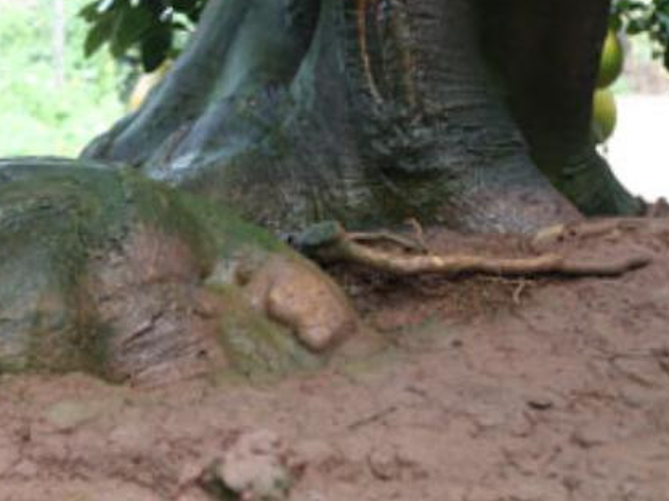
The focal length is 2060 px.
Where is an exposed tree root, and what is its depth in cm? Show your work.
Location: (432, 264)
Edge pixels: (297, 244), (640, 267)
Span in pixels = √((640 − 297)² + (267 − 244)²) = 344 px
Actual span ≈ 27.2 cm
Depth = focal length × actual span / span in pixels = 2060 × 27.2 / 344 = 162.9 cm
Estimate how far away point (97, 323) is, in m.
1.482
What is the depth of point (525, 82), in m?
1.870
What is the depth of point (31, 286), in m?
1.493
